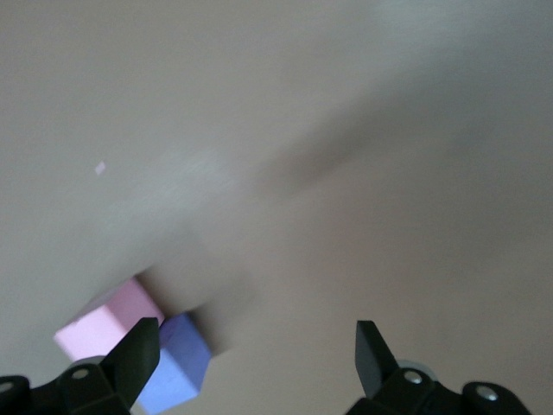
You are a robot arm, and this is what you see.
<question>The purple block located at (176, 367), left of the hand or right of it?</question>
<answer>The answer is left.</answer>
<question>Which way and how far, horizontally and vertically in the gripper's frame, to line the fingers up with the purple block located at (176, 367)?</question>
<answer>Go 8.7 cm left and 9.7 cm down.</answer>
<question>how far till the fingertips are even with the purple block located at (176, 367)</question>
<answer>Something like 14.1 cm.</answer>
